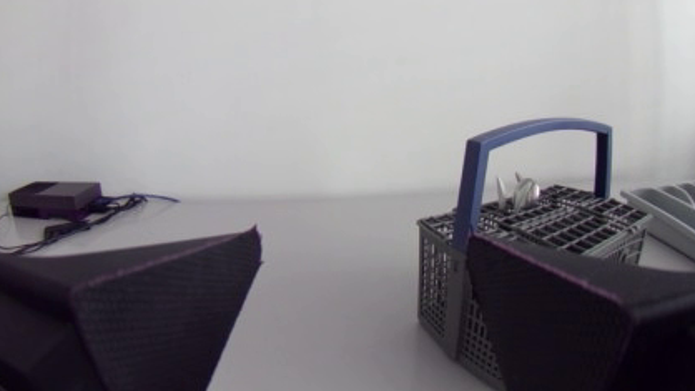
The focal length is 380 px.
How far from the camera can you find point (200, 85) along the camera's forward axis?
0.741 meters

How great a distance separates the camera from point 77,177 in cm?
78.6

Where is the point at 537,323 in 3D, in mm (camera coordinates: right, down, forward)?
(35, 25, 62)

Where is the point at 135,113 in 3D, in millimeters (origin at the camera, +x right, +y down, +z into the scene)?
(-488, -168, 751)

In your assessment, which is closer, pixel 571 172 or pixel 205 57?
pixel 205 57

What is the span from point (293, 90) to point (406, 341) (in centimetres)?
56.5

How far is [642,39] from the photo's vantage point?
747 mm

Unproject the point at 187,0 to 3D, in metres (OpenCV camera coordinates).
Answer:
(-0.356, -0.403, 0.681)

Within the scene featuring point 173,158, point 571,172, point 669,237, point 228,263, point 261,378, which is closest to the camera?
point 228,263

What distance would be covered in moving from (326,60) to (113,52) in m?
0.504

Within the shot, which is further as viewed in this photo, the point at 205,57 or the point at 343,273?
the point at 205,57

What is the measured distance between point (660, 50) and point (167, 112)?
1.337 m

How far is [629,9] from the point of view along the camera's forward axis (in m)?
0.718

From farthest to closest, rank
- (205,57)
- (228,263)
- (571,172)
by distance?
(571,172) → (205,57) → (228,263)

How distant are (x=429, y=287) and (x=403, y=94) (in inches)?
20.37

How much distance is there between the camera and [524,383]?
2.63 inches

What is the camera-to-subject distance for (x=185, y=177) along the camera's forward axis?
803 mm

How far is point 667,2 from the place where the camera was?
710 mm

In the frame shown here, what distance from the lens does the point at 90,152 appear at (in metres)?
0.770

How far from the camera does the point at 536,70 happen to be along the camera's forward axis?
2.515ft

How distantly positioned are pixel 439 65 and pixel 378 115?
0.173 m

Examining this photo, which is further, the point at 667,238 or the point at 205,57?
the point at 205,57

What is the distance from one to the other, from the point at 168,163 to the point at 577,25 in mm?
1036
